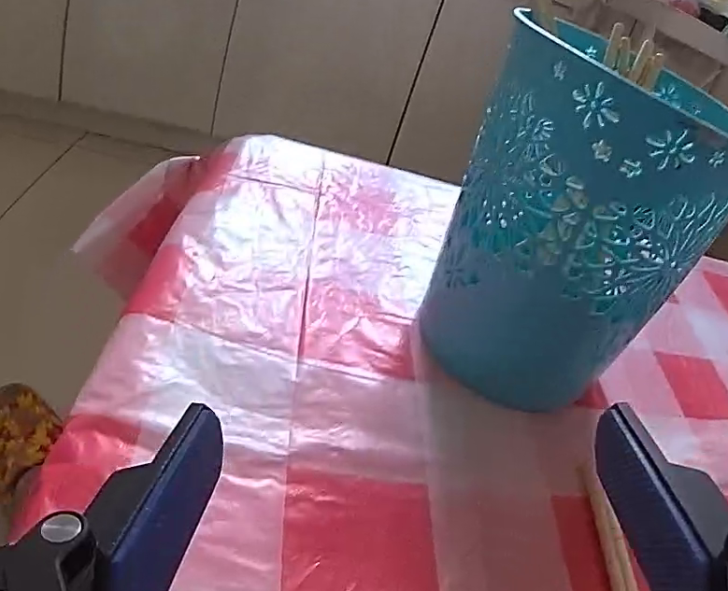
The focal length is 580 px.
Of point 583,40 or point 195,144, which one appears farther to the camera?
point 195,144

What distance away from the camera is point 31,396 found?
57.5 centimetres

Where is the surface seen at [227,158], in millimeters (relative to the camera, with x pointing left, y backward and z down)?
(90, -363, -89)

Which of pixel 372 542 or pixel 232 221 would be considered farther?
pixel 232 221

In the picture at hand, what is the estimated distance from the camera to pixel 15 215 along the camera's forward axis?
0.89m

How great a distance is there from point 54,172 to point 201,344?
0.99 m

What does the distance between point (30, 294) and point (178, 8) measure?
597mm

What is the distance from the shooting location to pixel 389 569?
0.18 metres

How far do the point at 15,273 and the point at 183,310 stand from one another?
0.73 metres

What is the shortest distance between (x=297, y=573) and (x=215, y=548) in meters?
0.03

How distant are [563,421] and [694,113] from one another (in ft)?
0.56

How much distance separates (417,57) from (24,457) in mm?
918

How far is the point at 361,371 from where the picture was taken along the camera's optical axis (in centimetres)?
25.6

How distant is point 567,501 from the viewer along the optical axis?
8.87 inches

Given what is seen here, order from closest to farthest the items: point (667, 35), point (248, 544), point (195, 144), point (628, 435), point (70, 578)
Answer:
1. point (70, 578)
2. point (628, 435)
3. point (248, 544)
4. point (667, 35)
5. point (195, 144)

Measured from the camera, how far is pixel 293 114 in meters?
1.11

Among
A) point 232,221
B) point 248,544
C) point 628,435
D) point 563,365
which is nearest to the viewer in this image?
point 628,435

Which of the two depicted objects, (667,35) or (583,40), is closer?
(583,40)

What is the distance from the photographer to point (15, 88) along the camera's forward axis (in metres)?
1.06

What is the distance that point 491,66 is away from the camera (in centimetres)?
101.1

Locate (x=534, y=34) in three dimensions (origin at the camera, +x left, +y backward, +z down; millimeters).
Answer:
(-61, -186, -94)

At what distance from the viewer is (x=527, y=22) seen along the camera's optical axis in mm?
191

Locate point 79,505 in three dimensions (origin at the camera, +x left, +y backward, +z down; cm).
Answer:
(9.3, -16.3, 6.9)
